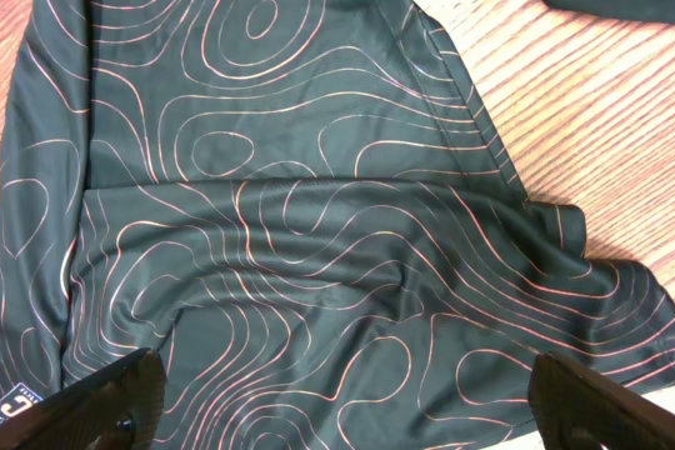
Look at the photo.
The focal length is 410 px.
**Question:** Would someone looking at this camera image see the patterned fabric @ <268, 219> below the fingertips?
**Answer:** no

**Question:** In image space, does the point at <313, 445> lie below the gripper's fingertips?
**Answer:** yes

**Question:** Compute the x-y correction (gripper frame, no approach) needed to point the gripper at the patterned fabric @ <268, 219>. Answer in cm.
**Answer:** 5.2 cm to the left, 3.7 cm down

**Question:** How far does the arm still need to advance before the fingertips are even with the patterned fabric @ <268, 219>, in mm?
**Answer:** 172 mm

